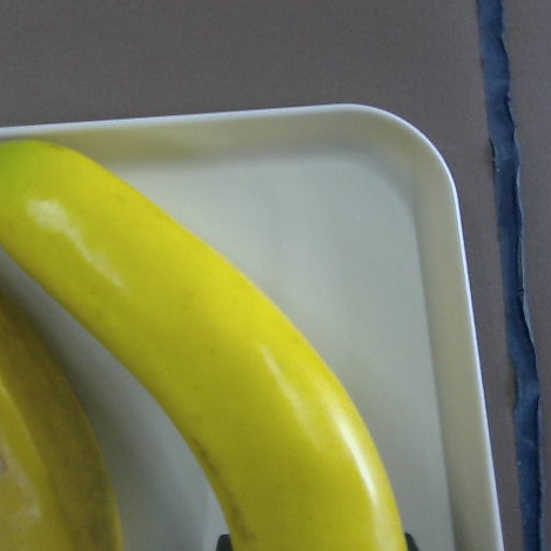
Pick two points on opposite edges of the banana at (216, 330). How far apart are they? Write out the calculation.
Real size: about 3.5 cm
Edges: (145, 385), (264, 295)
Apparent size = sqrt((264 - 145)^2 + (385 - 295)^2) = 149 px
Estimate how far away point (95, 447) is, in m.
0.165
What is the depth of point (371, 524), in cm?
11.4
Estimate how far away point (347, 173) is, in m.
0.185
